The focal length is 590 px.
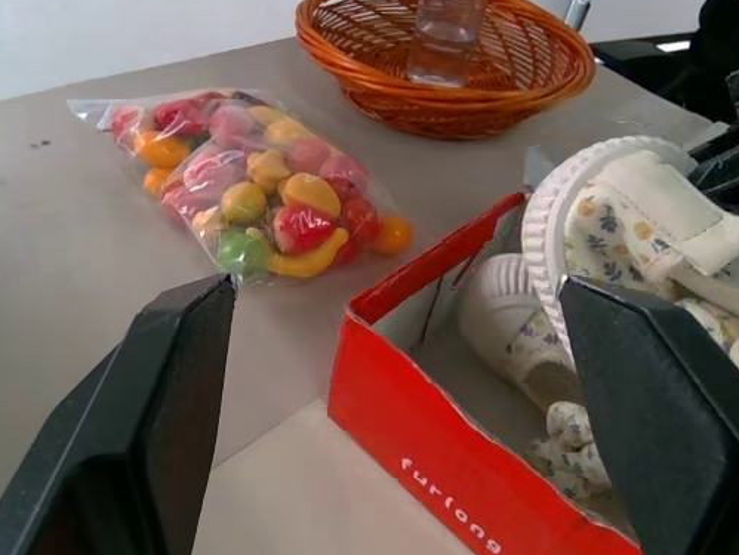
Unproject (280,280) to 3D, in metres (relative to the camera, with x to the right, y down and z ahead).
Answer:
(-0.048, 0.002, 0.316)

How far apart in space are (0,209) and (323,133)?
21.6 centimetres

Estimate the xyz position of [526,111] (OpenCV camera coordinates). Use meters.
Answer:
(0.112, -0.119, 0.417)

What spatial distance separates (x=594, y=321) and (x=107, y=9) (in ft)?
1.939

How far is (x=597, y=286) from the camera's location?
0.093 meters

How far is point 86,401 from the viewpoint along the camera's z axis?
0.214ft

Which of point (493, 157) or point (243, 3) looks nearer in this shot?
point (493, 157)

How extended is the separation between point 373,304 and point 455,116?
0.225m

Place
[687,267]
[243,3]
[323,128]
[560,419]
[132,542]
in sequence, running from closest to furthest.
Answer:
[132,542]
[687,267]
[560,419]
[323,128]
[243,3]

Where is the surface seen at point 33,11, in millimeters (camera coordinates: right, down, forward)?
(-298, -237, 500)

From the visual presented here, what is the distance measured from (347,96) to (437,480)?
322 mm

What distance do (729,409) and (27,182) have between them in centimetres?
37.4

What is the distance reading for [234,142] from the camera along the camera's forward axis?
32.0 centimetres

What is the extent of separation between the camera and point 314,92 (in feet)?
1.551

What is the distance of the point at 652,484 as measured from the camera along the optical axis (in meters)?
0.075

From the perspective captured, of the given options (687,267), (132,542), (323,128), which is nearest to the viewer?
(132,542)

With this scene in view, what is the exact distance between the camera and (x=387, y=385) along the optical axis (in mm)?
223

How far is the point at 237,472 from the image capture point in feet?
0.799

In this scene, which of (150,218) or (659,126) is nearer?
(150,218)

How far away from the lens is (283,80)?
0.479 metres

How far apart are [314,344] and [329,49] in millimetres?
217

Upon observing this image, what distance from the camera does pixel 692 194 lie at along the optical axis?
18.5 centimetres

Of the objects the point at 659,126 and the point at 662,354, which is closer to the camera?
the point at 662,354
